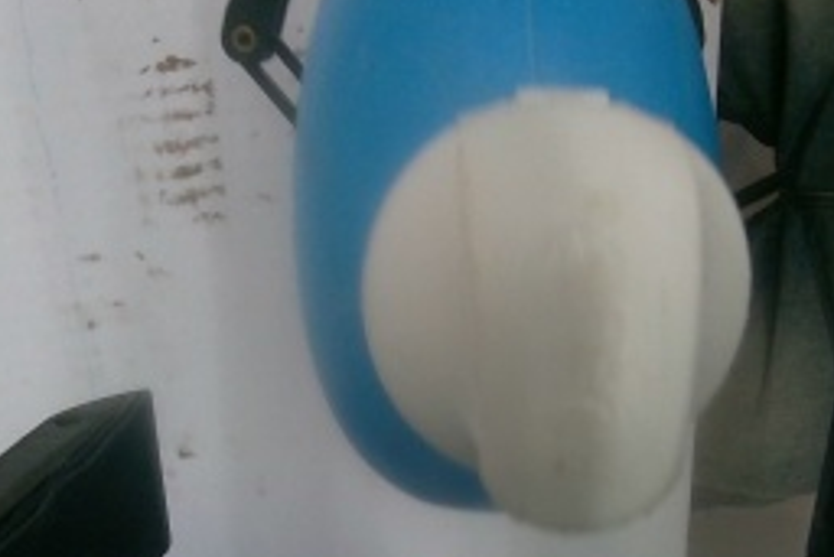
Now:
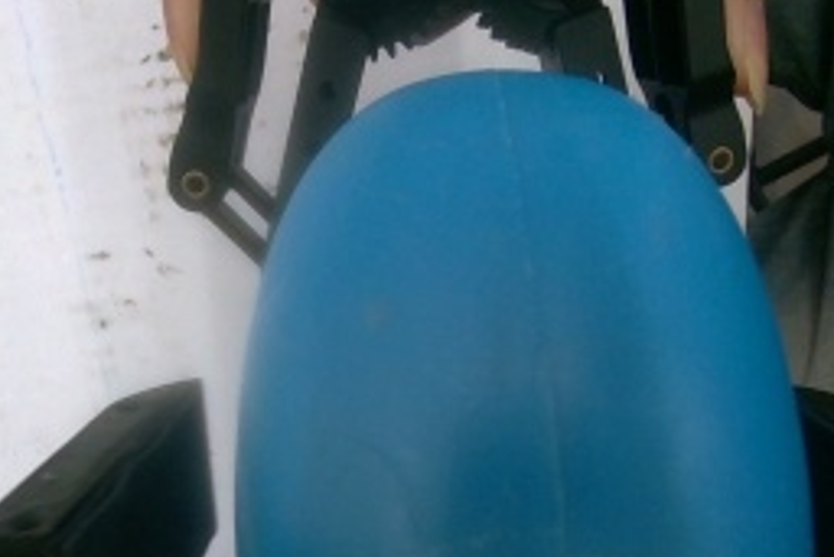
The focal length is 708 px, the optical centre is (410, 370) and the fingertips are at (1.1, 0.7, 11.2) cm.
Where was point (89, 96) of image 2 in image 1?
[88, 103]
